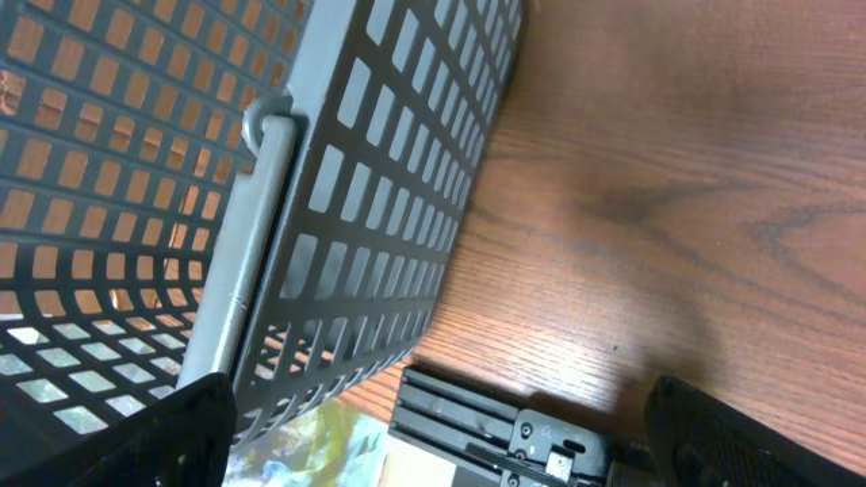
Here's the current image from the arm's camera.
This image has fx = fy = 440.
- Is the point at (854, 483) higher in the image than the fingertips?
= no
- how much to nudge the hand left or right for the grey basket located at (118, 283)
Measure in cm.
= 23.0 to the left
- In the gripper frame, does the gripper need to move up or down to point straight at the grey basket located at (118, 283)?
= down
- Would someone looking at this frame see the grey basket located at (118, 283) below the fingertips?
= no
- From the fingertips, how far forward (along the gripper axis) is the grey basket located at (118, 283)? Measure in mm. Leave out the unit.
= 199
